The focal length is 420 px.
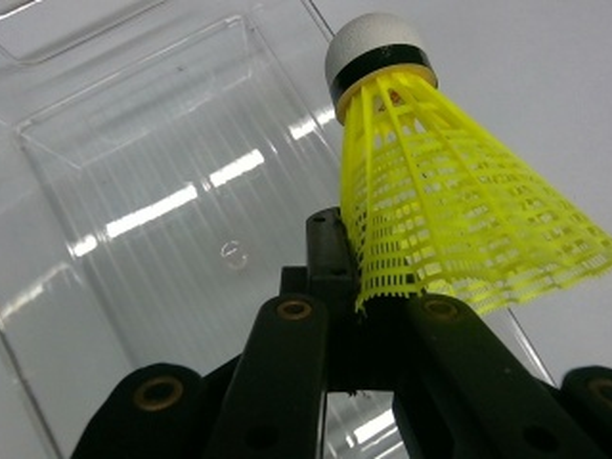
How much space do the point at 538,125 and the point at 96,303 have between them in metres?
0.263

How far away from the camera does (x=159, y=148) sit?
0.754ft

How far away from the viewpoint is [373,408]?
212 millimetres

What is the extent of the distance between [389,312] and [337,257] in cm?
1.6

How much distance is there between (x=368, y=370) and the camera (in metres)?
0.083

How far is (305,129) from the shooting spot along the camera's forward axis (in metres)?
0.233

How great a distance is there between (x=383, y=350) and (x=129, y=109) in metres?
0.210

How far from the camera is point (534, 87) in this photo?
0.240 m

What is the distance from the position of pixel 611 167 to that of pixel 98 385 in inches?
11.97

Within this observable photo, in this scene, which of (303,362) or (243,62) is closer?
(303,362)

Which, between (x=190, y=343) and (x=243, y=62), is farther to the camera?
(x=243, y=62)

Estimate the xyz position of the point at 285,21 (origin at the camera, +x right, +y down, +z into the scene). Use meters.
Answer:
(-0.012, -0.122, 0.242)

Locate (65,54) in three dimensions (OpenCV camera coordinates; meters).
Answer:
(-0.138, -0.101, 0.237)

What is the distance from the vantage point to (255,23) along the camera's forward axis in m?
0.241

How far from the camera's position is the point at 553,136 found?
23.6 cm

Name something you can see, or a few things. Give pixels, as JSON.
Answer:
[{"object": "yellow plastic shuttlecock", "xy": [454, 209]}, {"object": "clear plastic tray", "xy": [119, 192]}]

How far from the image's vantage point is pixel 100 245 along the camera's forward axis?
0.728 feet

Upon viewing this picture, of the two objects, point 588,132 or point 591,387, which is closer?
point 591,387
